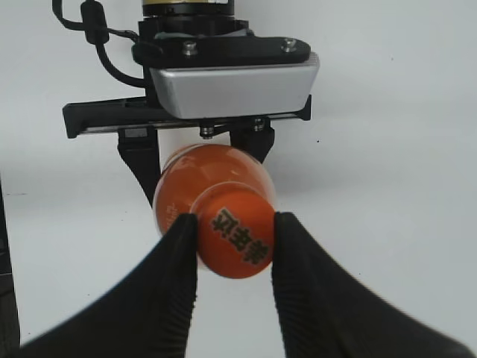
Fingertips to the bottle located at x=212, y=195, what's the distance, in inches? 0.7
